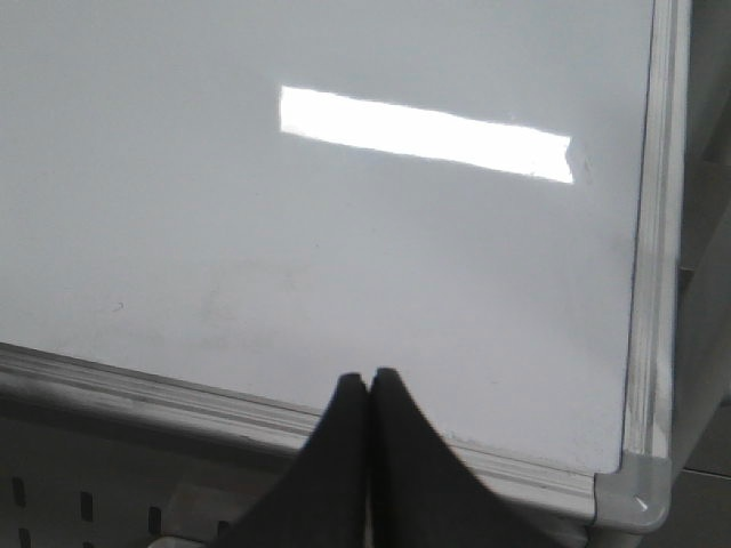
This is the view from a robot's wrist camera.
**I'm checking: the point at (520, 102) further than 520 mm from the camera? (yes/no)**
No

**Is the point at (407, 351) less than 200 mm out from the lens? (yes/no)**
No

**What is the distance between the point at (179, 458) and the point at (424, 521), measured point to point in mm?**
My estimate is 214 mm.

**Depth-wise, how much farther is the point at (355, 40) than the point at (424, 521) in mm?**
Roughly 215 mm farther from the camera.

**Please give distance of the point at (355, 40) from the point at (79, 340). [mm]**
Estimated: 190 mm.

